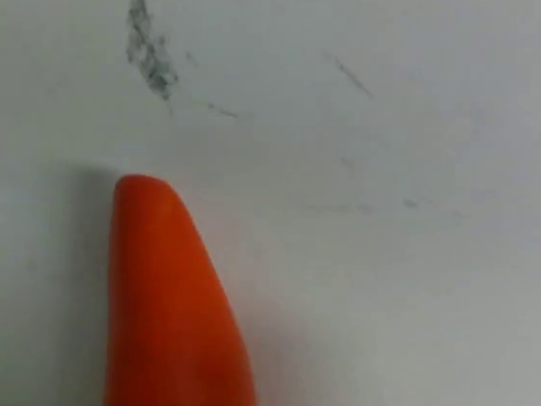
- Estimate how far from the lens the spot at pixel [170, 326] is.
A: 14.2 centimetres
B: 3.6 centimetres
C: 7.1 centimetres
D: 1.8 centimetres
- A: 14.2 centimetres
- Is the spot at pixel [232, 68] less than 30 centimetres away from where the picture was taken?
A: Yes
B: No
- A: Yes
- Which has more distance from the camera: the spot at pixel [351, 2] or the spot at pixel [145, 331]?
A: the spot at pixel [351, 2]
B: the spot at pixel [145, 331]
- A: the spot at pixel [351, 2]
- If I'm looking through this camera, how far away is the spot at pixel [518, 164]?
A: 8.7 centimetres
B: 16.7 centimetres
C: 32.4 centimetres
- B: 16.7 centimetres
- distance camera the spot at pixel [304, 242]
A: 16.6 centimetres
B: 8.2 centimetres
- A: 16.6 centimetres
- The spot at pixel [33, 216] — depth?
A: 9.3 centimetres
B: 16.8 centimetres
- B: 16.8 centimetres
